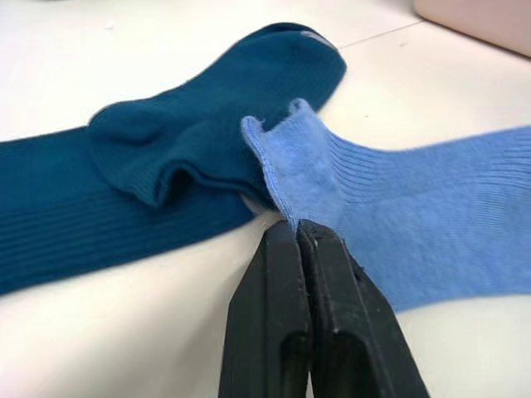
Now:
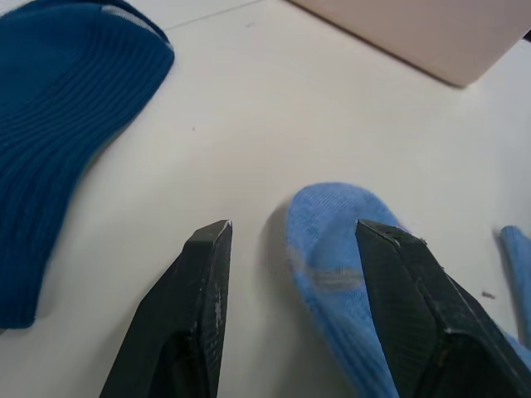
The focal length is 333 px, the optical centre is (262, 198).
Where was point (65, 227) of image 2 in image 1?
hidden
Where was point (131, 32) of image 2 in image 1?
[319, 48]
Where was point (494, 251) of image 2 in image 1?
out of view
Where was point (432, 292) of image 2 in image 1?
on the gripper
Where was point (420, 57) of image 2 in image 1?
out of view
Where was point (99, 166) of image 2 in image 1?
hidden
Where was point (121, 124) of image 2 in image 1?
[318, 107]
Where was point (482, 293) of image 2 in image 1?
out of view
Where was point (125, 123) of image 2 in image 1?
[320, 107]
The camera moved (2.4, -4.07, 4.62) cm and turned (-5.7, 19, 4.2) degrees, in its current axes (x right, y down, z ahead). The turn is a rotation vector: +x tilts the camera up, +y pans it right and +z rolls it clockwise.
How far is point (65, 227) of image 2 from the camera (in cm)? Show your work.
Same point in image 1: hidden, so can't triangulate
Depth by eye ≈ 11.0 cm
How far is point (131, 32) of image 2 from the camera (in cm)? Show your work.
Same point in image 1: (319, 48)
Lens distortion: small
Without the rotation = (319, 48) rotated by (5.7, -19, -4.2) degrees = (194, 5)
Shift in x = 194 - 131 = 63 px
Pixels from centre = 194 - 262 = -68 px
Depth = (focal length × move right - pixels from centre × move ahead) / shift = (333 × 2.4 - (-68) × 4.62) / 63 = (799.2 - (-314.16)) / 63 = 1113.36 / 63 = 17.7 cm
